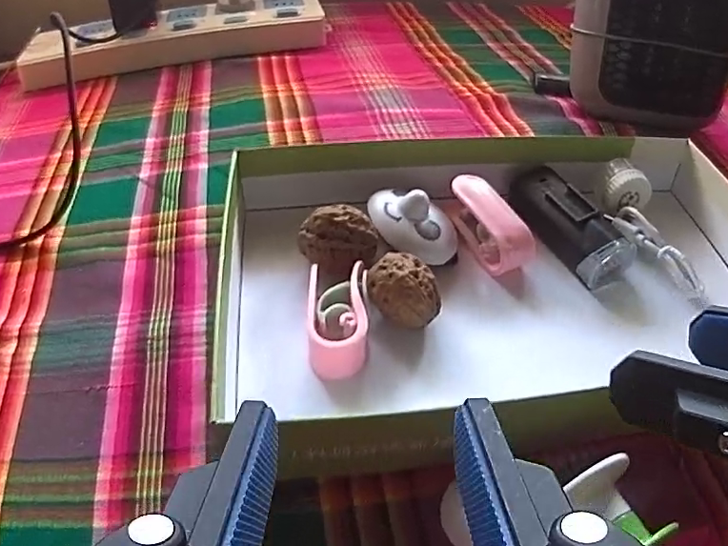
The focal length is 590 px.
Prompt: From the image, estimate how long the pink clip at pixel [493, 232] really is.
Response: I'd guess 0.047 m.

Prompt: In the real world, how wide is the walnut at pixel [402, 287]?
Response: That'd be about 0.029 m.

Prompt: In the actual world, the walnut at pixel [402, 287] is how far from the pink clip at pixel [493, 232]?
Response: Roughly 0.054 m in a straight line.

